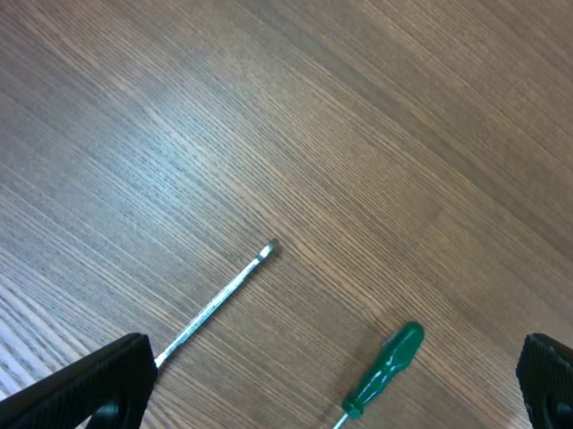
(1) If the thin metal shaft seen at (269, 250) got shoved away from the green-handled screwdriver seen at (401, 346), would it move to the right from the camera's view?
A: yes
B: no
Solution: B
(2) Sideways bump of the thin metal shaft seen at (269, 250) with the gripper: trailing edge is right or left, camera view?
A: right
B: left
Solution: A
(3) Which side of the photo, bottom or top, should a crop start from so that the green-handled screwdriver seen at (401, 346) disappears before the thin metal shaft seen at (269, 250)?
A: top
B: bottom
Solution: B
